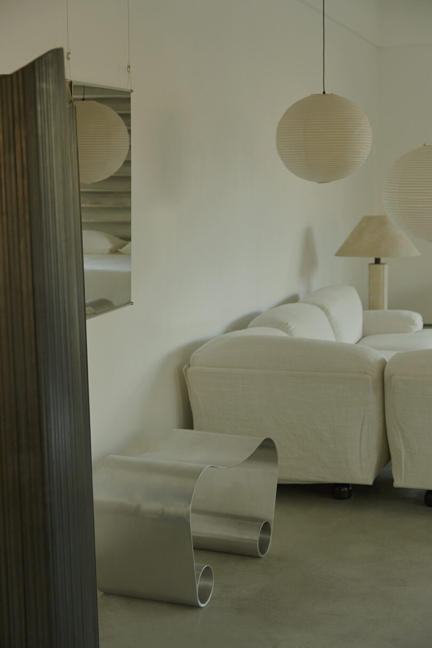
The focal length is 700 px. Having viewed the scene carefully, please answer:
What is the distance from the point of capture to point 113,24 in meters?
2.66

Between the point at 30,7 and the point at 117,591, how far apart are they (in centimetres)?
191

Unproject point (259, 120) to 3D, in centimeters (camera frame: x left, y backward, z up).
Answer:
(-27, -429, 124)

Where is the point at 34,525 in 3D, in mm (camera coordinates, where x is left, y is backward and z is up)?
(228, -882, -252)

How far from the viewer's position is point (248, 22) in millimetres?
4082

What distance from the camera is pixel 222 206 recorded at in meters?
3.81

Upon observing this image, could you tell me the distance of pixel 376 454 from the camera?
2982 mm

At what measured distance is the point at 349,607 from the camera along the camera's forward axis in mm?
2266

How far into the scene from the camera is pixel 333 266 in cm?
625

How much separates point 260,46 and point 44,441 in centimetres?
390

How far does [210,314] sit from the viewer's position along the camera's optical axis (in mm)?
3715

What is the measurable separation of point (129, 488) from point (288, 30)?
11.8 feet

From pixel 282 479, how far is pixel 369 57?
528 cm

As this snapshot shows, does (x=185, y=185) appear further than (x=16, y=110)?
Yes

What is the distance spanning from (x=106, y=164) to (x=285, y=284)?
8.45 ft

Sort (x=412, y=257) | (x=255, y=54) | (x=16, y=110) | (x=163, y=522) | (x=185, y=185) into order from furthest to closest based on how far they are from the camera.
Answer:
(x=412, y=257) > (x=255, y=54) > (x=185, y=185) > (x=163, y=522) > (x=16, y=110)

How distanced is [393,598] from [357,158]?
6.84 feet

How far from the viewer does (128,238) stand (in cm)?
279

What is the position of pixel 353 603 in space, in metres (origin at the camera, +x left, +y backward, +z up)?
(-0.45, -2.29, -0.91)

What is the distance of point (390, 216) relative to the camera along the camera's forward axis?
3.71 metres

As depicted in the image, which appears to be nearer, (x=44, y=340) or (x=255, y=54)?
(x=44, y=340)

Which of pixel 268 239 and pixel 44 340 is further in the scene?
pixel 268 239

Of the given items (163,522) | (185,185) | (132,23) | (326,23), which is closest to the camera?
(163,522)
